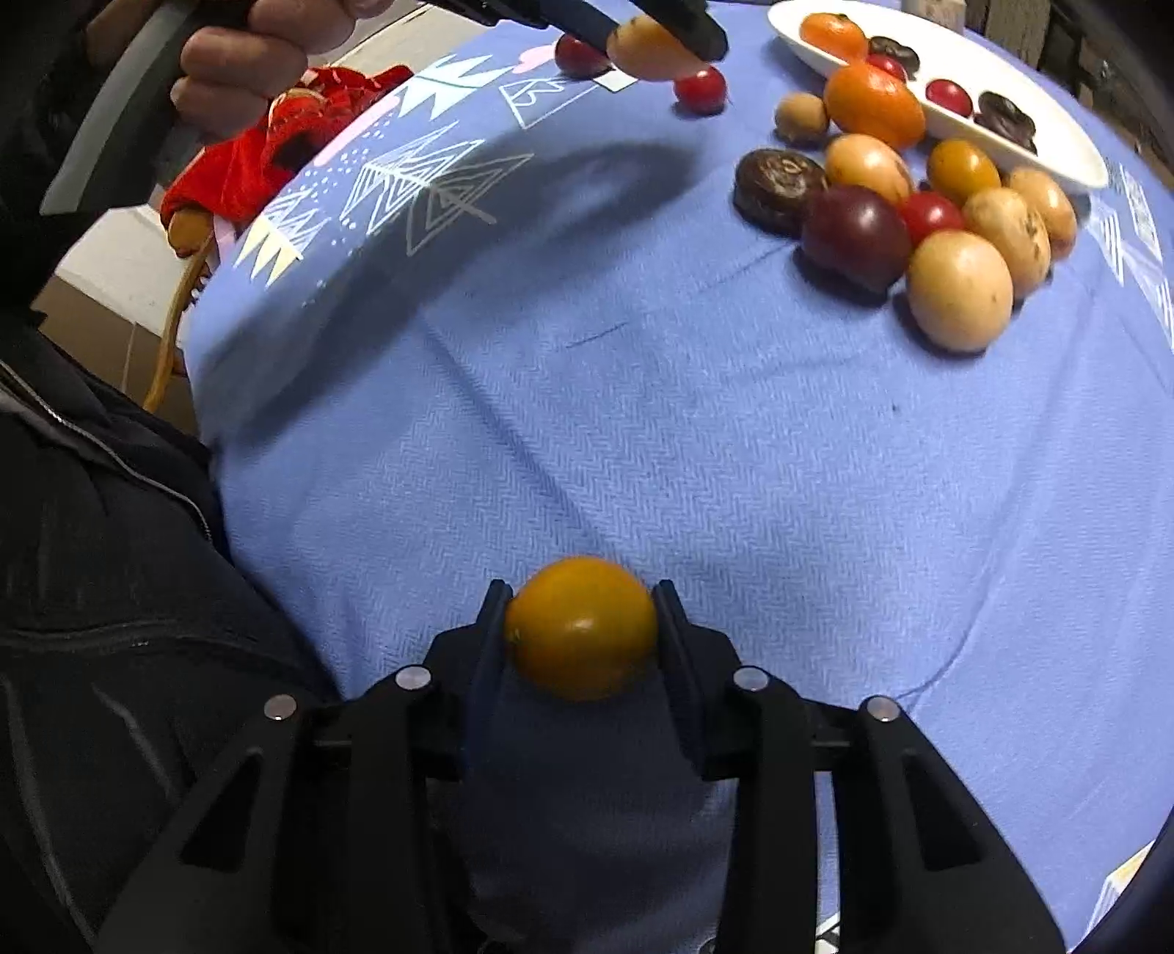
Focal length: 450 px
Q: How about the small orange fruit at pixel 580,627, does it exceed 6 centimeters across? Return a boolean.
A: False
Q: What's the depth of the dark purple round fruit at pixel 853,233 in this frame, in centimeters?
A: The camera is 11 centimeters from the dark purple round fruit at pixel 853,233.
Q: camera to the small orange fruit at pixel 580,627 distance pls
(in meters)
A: The small orange fruit at pixel 580,627 sits about 0.10 meters away.
